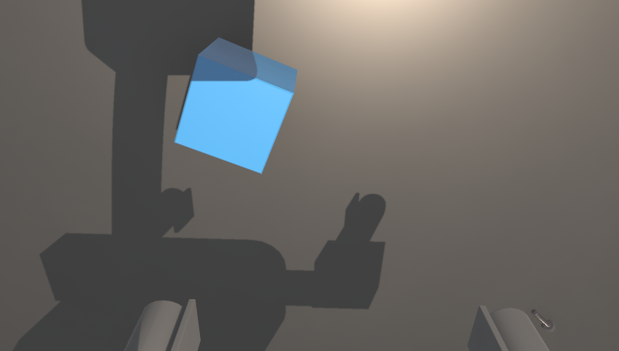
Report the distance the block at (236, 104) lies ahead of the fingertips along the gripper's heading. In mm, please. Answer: Approximately 85 mm.
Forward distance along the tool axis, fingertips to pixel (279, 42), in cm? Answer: 12.5 cm along the approach axis.
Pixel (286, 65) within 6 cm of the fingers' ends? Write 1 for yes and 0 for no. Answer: 0
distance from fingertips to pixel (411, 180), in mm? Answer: My estimate: 138 mm.
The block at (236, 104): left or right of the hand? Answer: Should be left.
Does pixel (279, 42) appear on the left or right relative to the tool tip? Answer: The answer is left.
